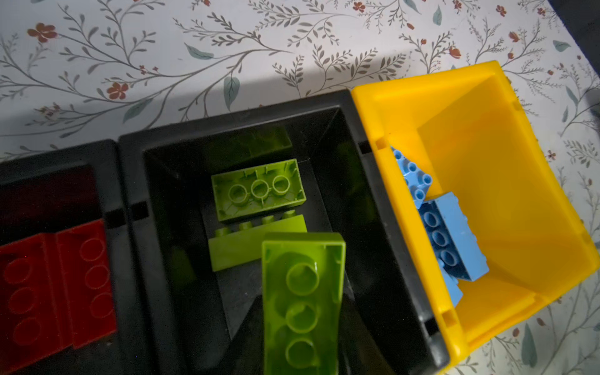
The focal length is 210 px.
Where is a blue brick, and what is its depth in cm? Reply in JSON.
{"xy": [453, 238], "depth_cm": 16.0}
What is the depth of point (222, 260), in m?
0.134
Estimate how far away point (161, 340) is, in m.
0.081
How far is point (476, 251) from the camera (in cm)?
16.2
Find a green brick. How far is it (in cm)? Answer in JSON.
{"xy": [265, 188], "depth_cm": 15.5}
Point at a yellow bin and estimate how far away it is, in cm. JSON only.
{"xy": [451, 117], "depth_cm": 17.1}
